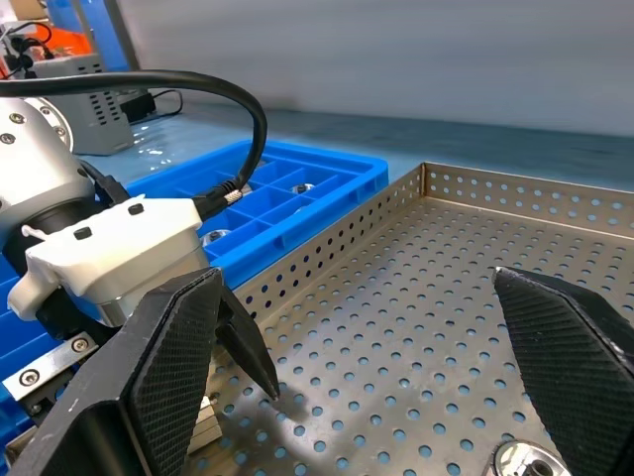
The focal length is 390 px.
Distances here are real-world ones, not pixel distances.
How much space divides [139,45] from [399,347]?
1225mm

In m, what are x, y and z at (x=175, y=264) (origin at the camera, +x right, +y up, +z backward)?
(-0.046, -0.008, -0.139)

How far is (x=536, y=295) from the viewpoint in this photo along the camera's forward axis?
0.269ft

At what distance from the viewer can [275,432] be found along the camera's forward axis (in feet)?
0.69

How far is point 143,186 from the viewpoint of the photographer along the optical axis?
433 mm

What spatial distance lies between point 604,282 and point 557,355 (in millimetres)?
255

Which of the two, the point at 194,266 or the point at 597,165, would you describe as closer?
the point at 194,266

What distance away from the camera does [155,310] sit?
72 mm

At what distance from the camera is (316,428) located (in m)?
0.21

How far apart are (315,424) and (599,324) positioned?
0.571 ft

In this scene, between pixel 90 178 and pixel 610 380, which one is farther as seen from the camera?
pixel 90 178

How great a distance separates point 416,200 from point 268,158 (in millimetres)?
195

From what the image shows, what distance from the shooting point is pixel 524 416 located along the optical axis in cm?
19.8

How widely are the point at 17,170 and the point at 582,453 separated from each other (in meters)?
0.21

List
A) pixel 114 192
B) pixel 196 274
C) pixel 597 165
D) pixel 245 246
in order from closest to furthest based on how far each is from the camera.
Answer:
pixel 196 274
pixel 114 192
pixel 245 246
pixel 597 165

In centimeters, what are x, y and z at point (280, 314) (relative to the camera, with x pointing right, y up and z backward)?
(-1.9, -5.5, -29.1)

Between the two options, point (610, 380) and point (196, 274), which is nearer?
point (610, 380)

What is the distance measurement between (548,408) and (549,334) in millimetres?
15

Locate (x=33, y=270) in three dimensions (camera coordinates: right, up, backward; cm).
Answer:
(-9.7, -1.0, -13.8)

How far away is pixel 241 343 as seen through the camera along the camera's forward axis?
0.21 meters

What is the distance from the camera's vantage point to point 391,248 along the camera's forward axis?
0.35 meters

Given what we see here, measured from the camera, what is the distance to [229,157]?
502 millimetres

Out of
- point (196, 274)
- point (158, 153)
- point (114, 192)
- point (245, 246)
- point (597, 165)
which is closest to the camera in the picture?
point (196, 274)
